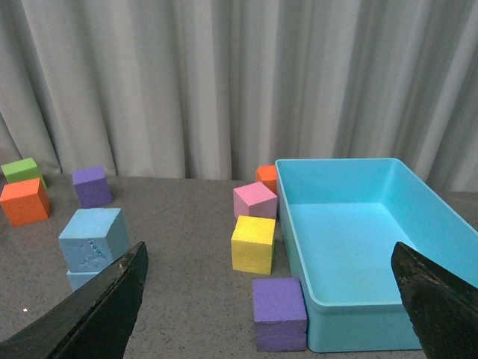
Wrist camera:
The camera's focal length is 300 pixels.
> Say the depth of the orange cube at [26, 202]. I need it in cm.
54.6
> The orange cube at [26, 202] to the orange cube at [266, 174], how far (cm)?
45.4
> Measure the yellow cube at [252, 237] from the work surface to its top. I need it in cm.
6.3
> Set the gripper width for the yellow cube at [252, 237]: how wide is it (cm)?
6.0
